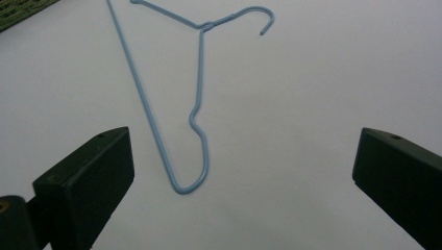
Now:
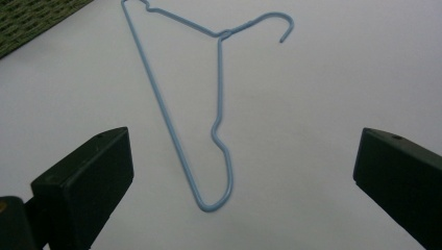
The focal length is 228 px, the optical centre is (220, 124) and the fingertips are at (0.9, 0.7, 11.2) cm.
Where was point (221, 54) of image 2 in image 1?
[203, 45]
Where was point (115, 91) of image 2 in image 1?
[96, 79]
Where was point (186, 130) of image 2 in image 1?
[164, 117]
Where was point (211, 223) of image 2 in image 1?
[185, 205]
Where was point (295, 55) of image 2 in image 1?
[274, 47]
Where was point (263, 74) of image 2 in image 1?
[242, 65]
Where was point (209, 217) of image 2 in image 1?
[183, 199]
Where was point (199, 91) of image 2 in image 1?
[179, 79]
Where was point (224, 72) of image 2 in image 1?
[205, 62]
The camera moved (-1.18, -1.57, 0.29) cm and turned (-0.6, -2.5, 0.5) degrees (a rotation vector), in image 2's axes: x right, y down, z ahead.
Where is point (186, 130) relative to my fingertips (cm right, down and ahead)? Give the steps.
Same point in image 1: (164, 117)
Lens distortion: small
Without the rotation = (164, 117) rotated by (0.6, 2.5, -0.5) degrees = (174, 115)
Parallax in y = 115 - 130 = -15 px
Pixels from centre = 115 - 124 = -9 px
Depth = (focal length * move down - pixels from centre * move ahead) / parallax = (228 * (-1.57) - (-9) * 0.29) / (-15) = (-357.96 - (-2.61)) / (-15) = -355.35 / (-15) = 23.7 cm
Right of the camera = (x - centre x) * depth / focal length = (186 - 220) * 23.7 / 228 = -3.5 cm
Down from the camera = (y - centre y) * depth / focal length = (130 - 124) * 23.7 / 228 = 0.6 cm
Offset = (right, down, depth) - fingertips = (-3.5, 0.6, 23.7) - (0.9, 0.7, 11.2) = (-4.4, -0.1, 12.5) cm
Is that point where the fingertips would close? no
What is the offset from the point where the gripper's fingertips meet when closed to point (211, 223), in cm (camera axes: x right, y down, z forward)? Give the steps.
Same point in image 1: (185, 205)
Lens distortion: small
Without the rotation = (185, 205) rotated by (0.6, 2.5, -0.5) degrees = (196, 202)
Parallax in y = 202 - 223 = -21 px
Pixels from centre = 202 - 124 = 78 px
Depth = (focal length * move down - pixels from centre * move ahead) / parallax = (228 * (-1.57) - 78 * 0.29) / (-21) = (-357.96 - 22.62) / (-21) = -380.58 / (-21) = 18.1 cm
Right of the camera = (x - centre x) * depth / focal length = (211 - 220) * 18.1 / 228 = -0.7 cm
Down from the camera = (y - centre y) * depth / focal length = (223 - 124) * 18.1 / 228 = 7.9 cm
Offset = (right, down, depth) - fingertips = (-0.7, 7.9, 18.1) - (0.9, 0.7, 11.2) = (-1.6, 7.2, 6.9) cm
Is that point where the fingertips would close? no
